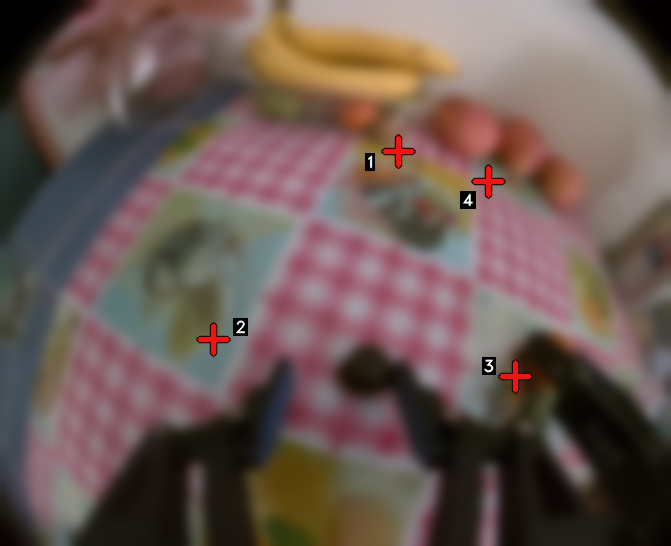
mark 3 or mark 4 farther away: Mark 4
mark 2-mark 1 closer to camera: Mark 2
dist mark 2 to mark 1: 0.225 meters
